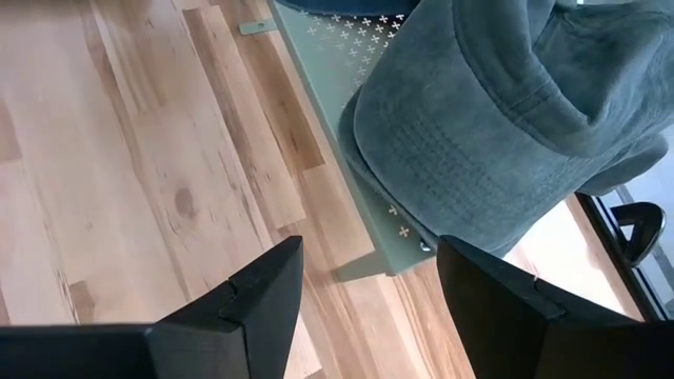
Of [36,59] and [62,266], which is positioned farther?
[36,59]

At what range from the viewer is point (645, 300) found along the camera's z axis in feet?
1.464

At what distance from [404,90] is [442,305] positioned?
0.912ft

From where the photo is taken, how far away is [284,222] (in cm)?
36.2

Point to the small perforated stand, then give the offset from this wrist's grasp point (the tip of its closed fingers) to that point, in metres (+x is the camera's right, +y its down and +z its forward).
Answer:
(329, 61), offset (-0.020, -0.111, 0.139)

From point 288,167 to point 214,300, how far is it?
12.58 inches

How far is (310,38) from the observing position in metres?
0.250

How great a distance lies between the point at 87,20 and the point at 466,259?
1.505 feet

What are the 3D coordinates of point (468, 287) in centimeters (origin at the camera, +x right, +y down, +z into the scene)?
(3.1, 2.5, 8.5)

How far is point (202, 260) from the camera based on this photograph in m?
0.331

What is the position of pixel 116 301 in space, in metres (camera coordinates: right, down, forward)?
(-0.203, 0.101, 0.303)

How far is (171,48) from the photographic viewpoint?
14.96 inches

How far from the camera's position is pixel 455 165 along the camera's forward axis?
7.30 inches

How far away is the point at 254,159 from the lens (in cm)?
37.1

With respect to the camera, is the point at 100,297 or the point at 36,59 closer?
the point at 100,297

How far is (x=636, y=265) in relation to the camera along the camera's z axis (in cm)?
45.0

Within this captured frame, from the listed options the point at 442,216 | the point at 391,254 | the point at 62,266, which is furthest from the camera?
the point at 62,266

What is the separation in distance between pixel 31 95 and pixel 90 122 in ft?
0.191
